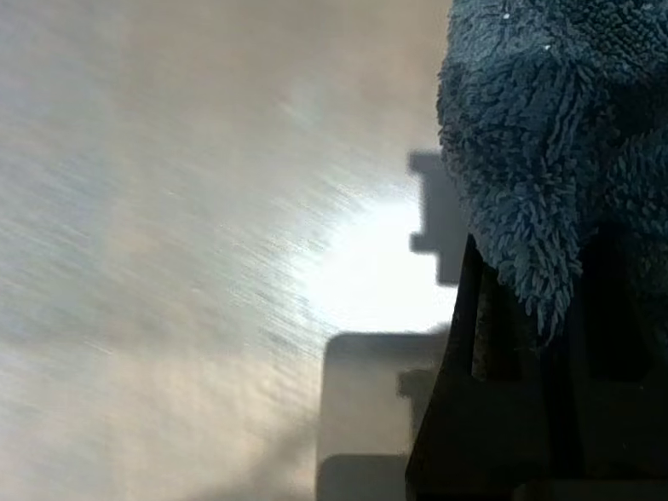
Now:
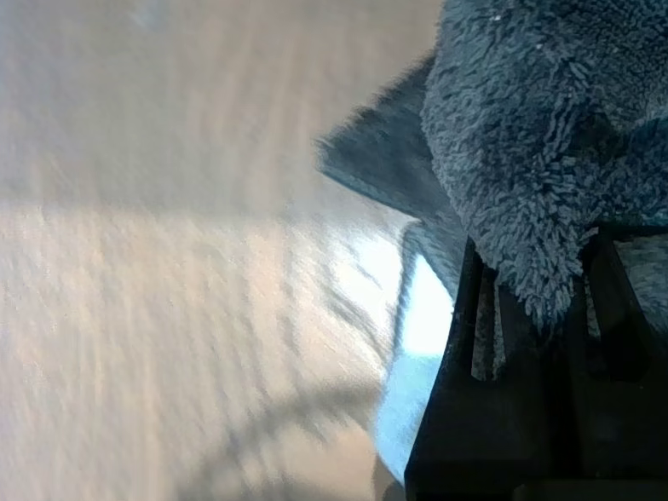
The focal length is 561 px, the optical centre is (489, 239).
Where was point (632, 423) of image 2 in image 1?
on the gripper
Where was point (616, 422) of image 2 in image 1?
on the gripper
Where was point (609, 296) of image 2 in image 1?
on the gripper
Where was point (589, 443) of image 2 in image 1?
on the gripper
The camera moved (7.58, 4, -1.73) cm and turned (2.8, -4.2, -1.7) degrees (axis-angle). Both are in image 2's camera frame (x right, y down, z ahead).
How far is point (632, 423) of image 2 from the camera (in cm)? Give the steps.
In image 1: it moves with the camera, so can't triangulate
Depth ≈ 7.6 cm
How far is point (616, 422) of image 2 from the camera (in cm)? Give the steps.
In image 1: it moves with the camera, so can't triangulate
Depth ≈ 7.6 cm
